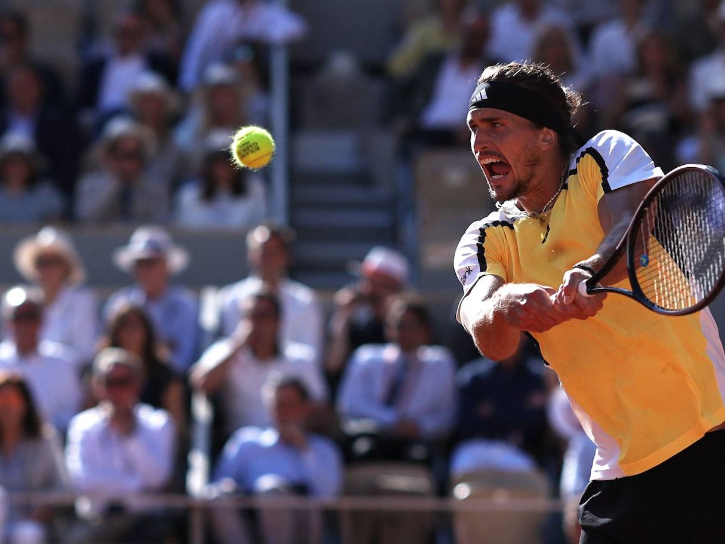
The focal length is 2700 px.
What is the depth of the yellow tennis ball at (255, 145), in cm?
885.9
